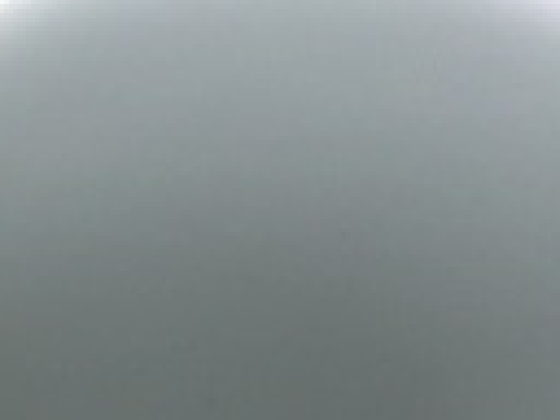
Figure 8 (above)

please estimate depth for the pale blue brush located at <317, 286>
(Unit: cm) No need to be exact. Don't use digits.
Seven centimetres.
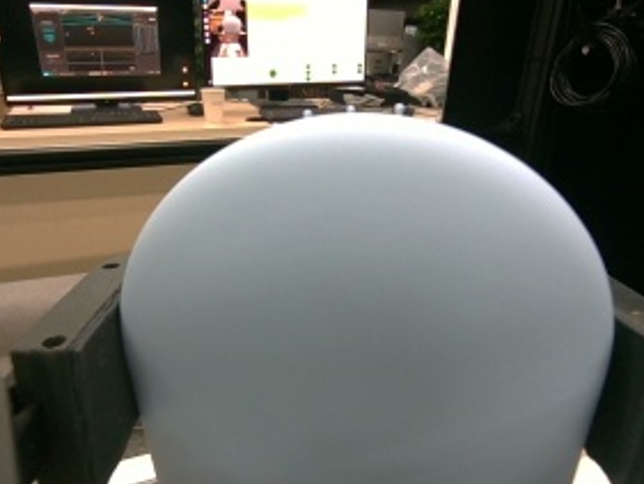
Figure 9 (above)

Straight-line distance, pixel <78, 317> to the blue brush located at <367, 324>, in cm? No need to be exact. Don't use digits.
Four centimetres.
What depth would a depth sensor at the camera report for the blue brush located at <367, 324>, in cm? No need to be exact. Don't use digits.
Seven centimetres.
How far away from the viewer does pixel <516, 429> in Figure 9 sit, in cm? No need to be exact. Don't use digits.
Seven centimetres.
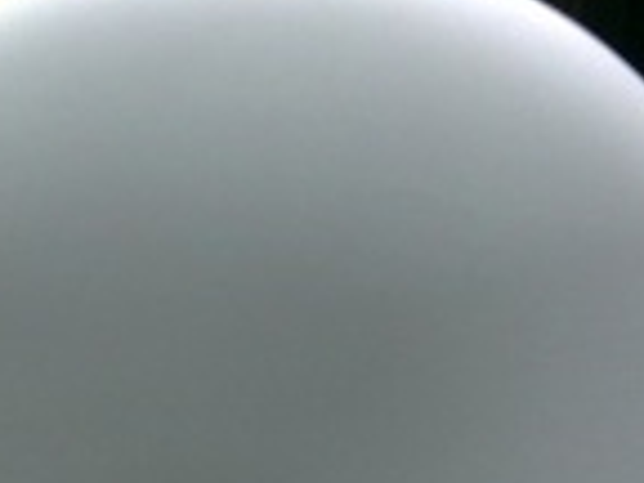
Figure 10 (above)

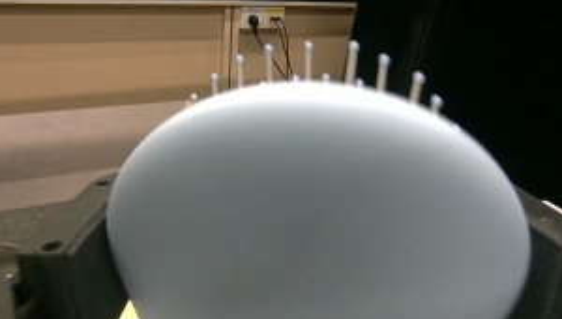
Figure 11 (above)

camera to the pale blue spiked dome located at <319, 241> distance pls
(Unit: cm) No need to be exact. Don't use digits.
Seven centimetres.
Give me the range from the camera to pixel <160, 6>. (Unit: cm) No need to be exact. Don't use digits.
One hundred thirty-nine centimetres.
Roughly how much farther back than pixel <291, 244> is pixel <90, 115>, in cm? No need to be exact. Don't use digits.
Two hundred ten centimetres.
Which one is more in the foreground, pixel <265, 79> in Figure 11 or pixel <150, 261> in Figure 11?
Pixel <150, 261> in Figure 11.
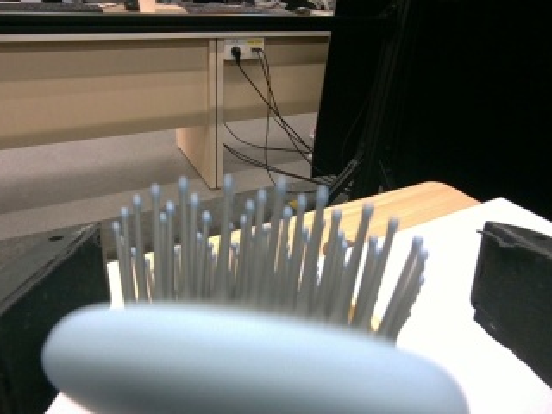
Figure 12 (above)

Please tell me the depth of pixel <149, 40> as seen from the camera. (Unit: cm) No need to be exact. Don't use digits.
One hundred thirty-six centimetres.
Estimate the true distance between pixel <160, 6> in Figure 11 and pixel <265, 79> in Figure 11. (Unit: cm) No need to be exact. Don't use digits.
Forty-nine centimetres.
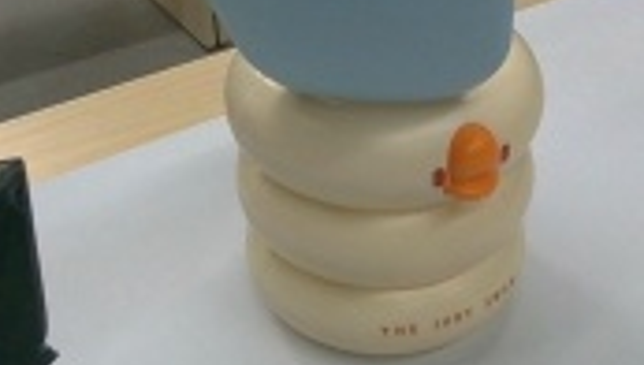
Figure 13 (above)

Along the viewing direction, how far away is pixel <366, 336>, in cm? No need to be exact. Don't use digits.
Twenty-seven centimetres.
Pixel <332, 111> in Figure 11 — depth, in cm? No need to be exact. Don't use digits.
Six centimetres.
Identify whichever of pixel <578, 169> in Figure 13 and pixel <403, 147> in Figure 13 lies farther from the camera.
Pixel <578, 169> in Figure 13.
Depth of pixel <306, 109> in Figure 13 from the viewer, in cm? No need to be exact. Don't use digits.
Twenty-four centimetres.
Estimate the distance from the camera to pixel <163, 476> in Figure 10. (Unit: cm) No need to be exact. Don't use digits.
Seven centimetres.
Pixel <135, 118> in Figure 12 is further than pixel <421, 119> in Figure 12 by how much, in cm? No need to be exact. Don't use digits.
Twenty-two centimetres.
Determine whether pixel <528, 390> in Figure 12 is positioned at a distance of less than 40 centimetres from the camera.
Yes.
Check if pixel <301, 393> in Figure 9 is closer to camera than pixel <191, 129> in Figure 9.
Yes.
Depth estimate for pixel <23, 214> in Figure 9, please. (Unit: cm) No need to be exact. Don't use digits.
One hundred thirty-five centimetres.
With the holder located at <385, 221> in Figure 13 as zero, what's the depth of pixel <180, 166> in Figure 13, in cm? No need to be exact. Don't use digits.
Fourteen centimetres.
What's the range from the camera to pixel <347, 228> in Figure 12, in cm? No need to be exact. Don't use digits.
Forty-seven centimetres.
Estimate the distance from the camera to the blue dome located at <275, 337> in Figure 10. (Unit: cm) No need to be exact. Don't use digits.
Seven centimetres.
